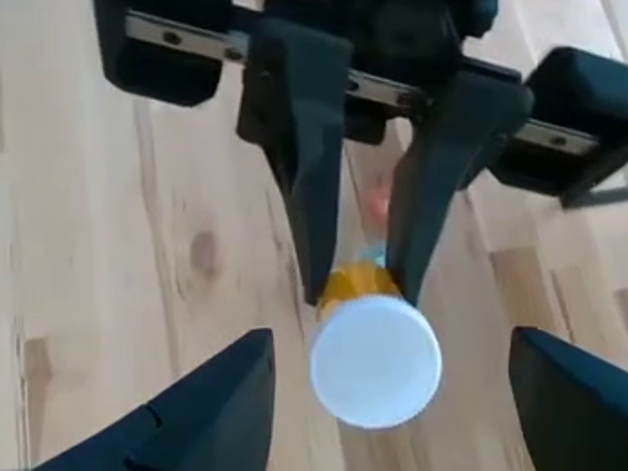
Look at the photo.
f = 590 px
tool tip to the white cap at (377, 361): 1 cm.
